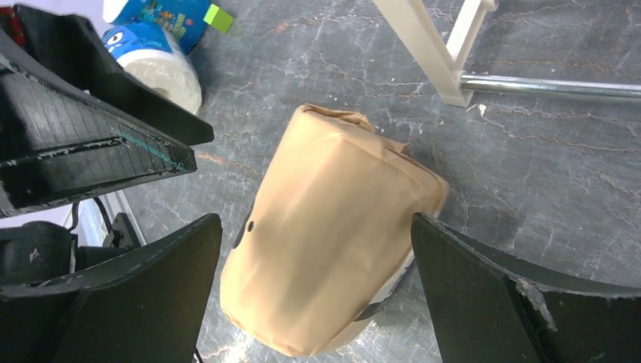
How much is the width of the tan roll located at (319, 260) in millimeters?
84
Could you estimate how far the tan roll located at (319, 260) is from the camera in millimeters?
152
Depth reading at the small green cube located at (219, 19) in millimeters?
420
